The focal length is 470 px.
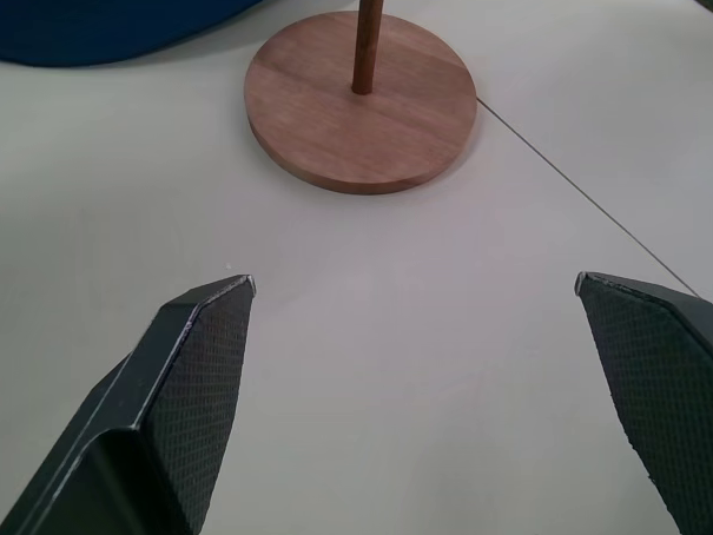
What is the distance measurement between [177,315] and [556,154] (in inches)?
11.63

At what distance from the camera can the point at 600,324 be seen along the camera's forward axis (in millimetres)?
94

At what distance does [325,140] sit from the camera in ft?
0.897

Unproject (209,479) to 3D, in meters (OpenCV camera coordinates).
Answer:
(-0.023, 0.033, 0.073)

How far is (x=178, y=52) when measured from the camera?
0.301 m

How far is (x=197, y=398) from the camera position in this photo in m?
0.070

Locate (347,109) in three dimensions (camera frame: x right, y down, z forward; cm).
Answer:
(-0.6, -9.8, 28.6)

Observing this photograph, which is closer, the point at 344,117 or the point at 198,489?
the point at 198,489

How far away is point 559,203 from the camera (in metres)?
0.290

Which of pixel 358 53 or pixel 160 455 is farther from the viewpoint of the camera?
pixel 358 53

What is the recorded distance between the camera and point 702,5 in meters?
0.395

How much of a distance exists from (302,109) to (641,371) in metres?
0.246

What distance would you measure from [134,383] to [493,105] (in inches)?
12.41

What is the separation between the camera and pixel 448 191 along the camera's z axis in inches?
11.10

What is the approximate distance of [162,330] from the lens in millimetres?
71

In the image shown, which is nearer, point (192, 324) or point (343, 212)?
point (192, 324)

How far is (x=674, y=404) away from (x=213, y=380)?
0.073m

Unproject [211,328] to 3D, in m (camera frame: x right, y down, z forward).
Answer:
(-0.024, 0.010, 0.077)

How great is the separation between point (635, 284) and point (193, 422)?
0.264ft

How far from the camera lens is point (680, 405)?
71 millimetres
